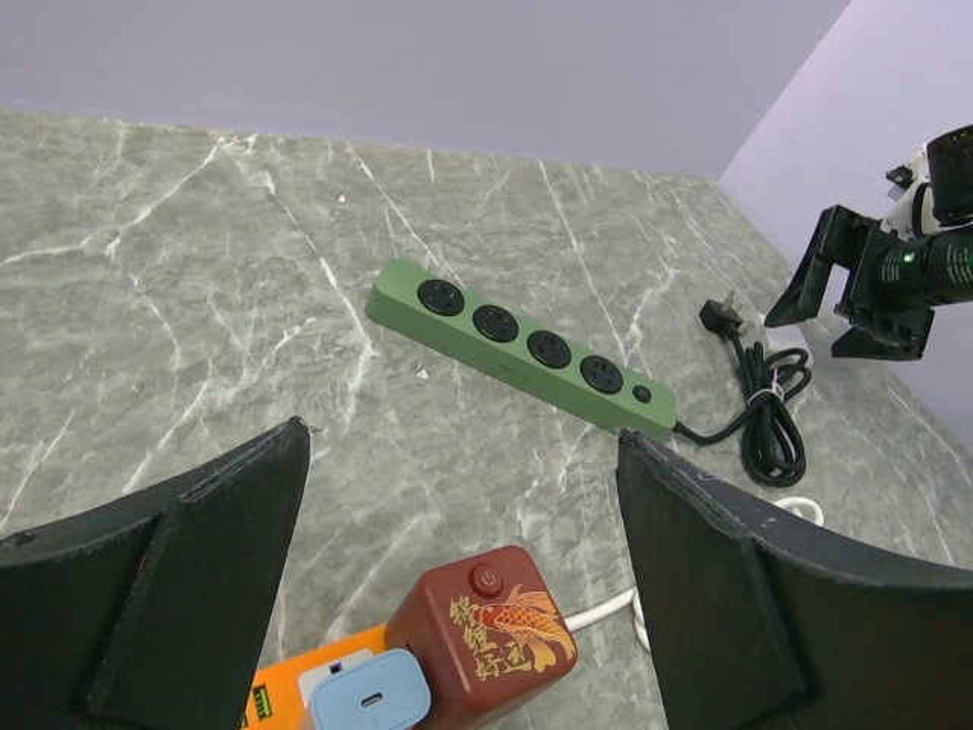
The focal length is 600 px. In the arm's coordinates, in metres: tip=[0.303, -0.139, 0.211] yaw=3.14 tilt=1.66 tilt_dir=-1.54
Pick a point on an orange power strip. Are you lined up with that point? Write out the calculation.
Orange power strip: at (275, 706)
Going straight down, the gripper lands at: (331, 661)
Error right in the picture ~ -0.020 m
Error up in the picture ~ -0.021 m
Picture right, in the arm's axes = (cos(yaw), sin(yaw)) = (cos(3.14), sin(3.14)) = (-1.000, 0.002)
Picture up, in the arm's axes = (-sin(yaw), cos(yaw)) = (-0.002, -1.000)
Move = error right * picture right + error up * picture up = -0.020 * (-1.000, 0.002) + (-0.021) * (-0.002, -1.000) = (0.020, 0.021) m
Target = tip + move = (0.303, -0.139) + (0.020, 0.021) = (0.323, -0.118) m
Distance to move = sqrt(0.020**2 + 0.021**2) = 0.029 m
Lined up (within 0.02 m)? 0.029 >= 0.02, so no
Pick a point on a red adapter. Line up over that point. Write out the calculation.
Red adapter: at (481, 622)
Going straight down, the gripper lands at: (331, 661)
Error right in the picture ~ 0.046 m
Error up in the picture ~ 0.000 m
Picture right, in the arm's axes = (cos(yaw), sin(yaw)) = (cos(3.14), sin(3.14)) = (-1.000, 0.002)
Picture up, in the arm's axes = (-sin(yaw), cos(yaw)) = (-0.002, -1.000)
Move = error right * picture right + error up * picture up = 0.046 * (-1.000, 0.002) + 0.000 * (-0.002, -1.000) = (-0.046, 0.000) m
Target = tip + move = (0.303, -0.139) + (-0.046, 0.000) = (0.257, -0.139) m
Distance to move = sqrt((-0.046)**2 + 0.000**2) = 0.046 m
Lined up to begin with (within 0.02 m)? 0.046 >= 0.02, so no
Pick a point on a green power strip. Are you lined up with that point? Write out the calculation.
Green power strip: at (441, 315)
Going straight down, the gripper lands at: (331, 661)
Error right in the picture ~ 0.033 m
Error up in the picture ~ 0.238 m
Picture right, in the arm's axes = (cos(yaw), sin(yaw)) = (cos(3.14), sin(3.14)) = (-1.000, 0.002)
Picture up, in the arm's axes = (-sin(yaw), cos(yaw)) = (-0.002, -1.000)
Move = error right * picture right + error up * picture up = 0.033 * (-1.000, 0.002) + 0.238 * (-0.002, -1.000) = (-0.033, -0.238) m
Target = tip + move = (0.303, -0.139) + (-0.033, -0.238) = (0.270, -0.377) m
Distance to move = sqrt((-0.033)**2 + (-0.238)**2) = 0.240 m
Lined up (within 0.02 m)? 0.240 >= 0.02, so no
